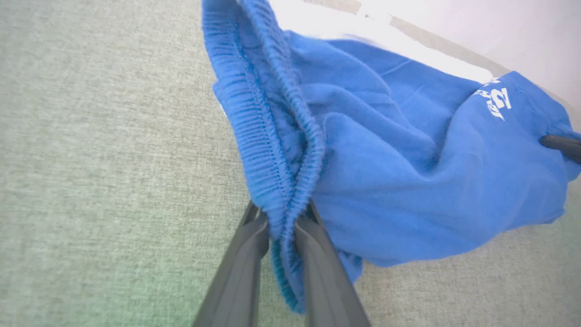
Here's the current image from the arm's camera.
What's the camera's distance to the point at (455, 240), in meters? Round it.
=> Around 0.11 m.
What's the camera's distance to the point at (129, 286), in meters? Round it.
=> Around 0.09 m.
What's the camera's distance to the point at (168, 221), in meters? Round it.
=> Around 0.10 m.
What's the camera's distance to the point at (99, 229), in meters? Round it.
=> Around 0.09 m.
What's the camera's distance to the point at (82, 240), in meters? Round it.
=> Around 0.09 m.
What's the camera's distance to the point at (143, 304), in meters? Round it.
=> Around 0.08 m.
